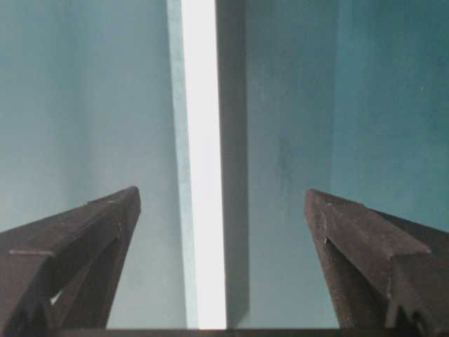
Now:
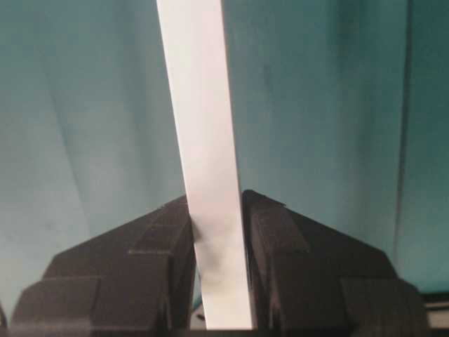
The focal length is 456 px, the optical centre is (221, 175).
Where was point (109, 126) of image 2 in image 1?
[31, 200]
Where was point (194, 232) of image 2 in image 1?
moved
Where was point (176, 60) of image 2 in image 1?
moved
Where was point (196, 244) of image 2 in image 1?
moved
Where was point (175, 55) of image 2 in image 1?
moved
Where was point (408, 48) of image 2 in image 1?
out of view
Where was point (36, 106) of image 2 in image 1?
out of view
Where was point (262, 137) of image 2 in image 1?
[269, 236]
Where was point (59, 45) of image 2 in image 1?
out of view
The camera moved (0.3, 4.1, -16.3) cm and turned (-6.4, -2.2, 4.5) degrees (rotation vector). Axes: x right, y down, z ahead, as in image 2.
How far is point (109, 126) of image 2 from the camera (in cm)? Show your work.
In image 1: (31, 200)
Lens distortion: small
Corrected for the turn = (31, 200) rotated by (6.4, 2.2, -4.5) degrees = (52, 163)
Shift in x = 52 - 109 = -57 px
Pixels from centre = 52 - 221 = -169 px
Depth = (focal length * move right - pixels from centre * move ahead) / shift = (456 * 0.3 - (-169) * (-16.3)) / (-57) = (136.8 - 2754.7) / (-57) = -2617.9 / (-57) = 45.9 cm
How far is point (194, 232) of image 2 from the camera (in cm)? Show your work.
In image 1: it moved, so can't triangulate
Depth by eye ≈ 13.0 cm
